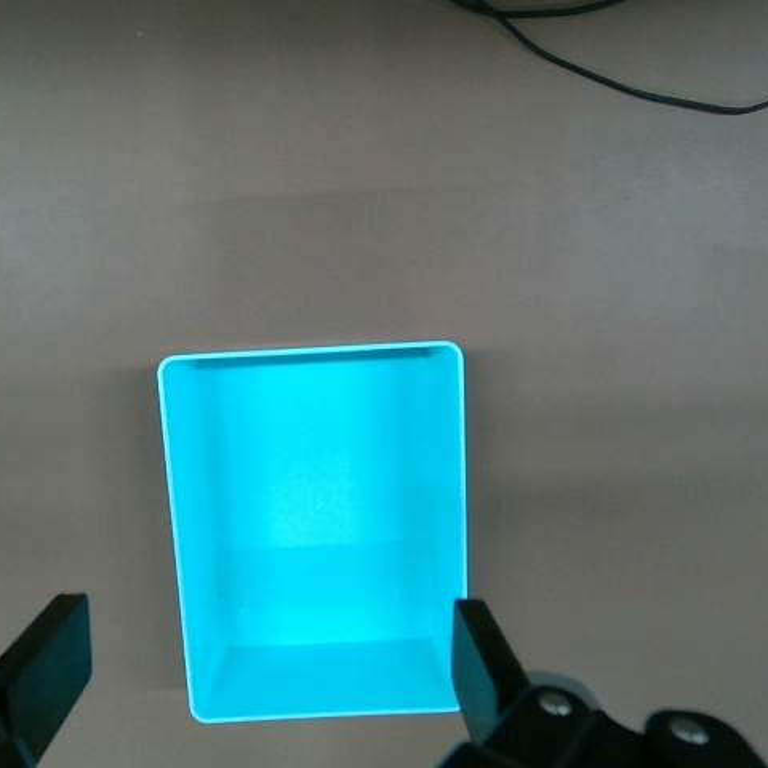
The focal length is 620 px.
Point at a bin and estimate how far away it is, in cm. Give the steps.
Position in the image: (314, 511)
Endpoints: (310, 349), (324, 717)
Span in the image = sqrt((324 - 310)**2 + (717 - 349)**2) = 368 px
Real span ~ 31.5 cm
Depth = focal length * real span / span in the image = 620 * 31.5 / 368 = 53.1 cm
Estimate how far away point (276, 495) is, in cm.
58.6
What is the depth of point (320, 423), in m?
0.576
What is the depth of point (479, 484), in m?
0.588
